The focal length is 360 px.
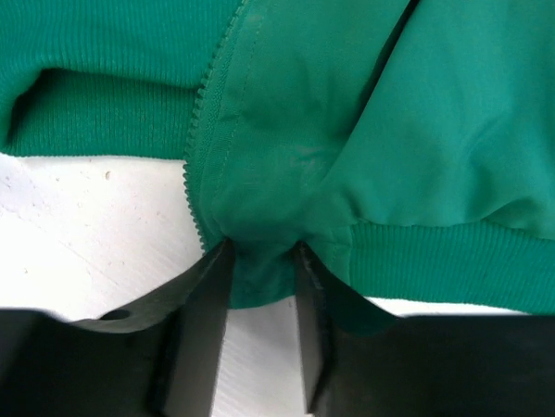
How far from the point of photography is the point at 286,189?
0.12 m

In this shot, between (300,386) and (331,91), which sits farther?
(300,386)

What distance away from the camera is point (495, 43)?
106 mm

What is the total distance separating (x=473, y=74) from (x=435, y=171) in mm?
30

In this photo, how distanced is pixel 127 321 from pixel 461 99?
0.351 feet

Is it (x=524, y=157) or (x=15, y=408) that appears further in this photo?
(x=524, y=157)

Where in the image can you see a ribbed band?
[94,103]

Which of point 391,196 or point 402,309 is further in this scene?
point 402,309

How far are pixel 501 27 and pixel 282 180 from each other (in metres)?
0.08

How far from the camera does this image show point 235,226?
13.2cm

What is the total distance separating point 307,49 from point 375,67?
2.2 cm

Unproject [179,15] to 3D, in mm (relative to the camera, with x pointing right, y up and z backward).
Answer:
(-33, 65, -121)

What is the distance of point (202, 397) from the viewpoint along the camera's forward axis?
8.9 cm

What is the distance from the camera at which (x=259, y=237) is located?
0.14 meters

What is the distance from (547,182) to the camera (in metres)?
0.11

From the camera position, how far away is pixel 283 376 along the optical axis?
0.543 feet

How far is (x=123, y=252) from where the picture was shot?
0.16 metres

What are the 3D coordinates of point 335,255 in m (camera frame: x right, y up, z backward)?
(0.022, -0.018, -0.137)
